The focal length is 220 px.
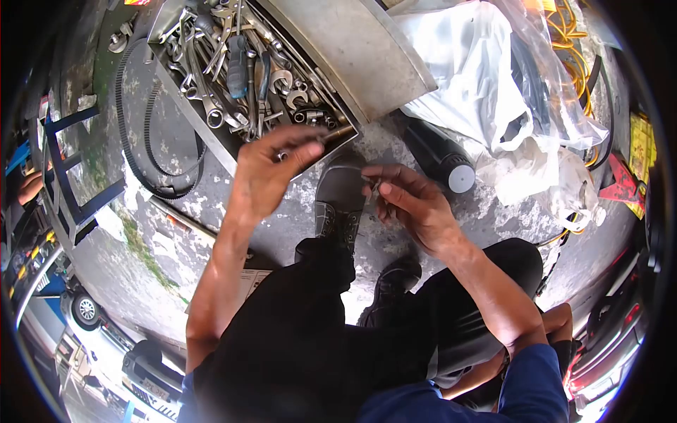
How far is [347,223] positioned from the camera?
444mm

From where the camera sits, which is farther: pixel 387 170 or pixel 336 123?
pixel 336 123

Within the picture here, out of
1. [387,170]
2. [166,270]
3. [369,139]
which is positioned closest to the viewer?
[387,170]

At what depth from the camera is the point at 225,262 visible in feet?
0.839

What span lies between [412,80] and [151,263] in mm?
1222

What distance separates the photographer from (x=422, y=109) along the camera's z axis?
12.71 inches

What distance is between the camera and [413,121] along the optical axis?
1.252 ft

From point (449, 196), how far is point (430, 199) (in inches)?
11.21

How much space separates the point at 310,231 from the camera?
577mm

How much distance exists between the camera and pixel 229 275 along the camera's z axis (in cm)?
27.5

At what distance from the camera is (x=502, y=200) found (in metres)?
0.315

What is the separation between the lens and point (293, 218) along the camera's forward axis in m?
0.560

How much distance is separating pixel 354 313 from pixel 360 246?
1.073 feet

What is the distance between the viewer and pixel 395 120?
1.308ft

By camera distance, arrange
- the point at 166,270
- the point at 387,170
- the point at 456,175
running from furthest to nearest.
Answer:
the point at 166,270
the point at 387,170
the point at 456,175

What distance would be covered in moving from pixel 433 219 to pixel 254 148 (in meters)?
0.217

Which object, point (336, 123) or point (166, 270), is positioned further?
point (166, 270)

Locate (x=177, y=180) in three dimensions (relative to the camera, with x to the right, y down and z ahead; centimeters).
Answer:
(-46.0, -10.5, 52.5)

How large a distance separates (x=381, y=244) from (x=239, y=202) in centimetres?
43.3

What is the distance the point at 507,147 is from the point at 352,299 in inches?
25.73

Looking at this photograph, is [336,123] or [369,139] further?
[369,139]

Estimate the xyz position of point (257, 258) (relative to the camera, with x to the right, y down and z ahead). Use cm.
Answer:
(-22.0, 12.7, 61.3)

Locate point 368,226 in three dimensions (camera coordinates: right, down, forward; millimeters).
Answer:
(96, 27, 557)
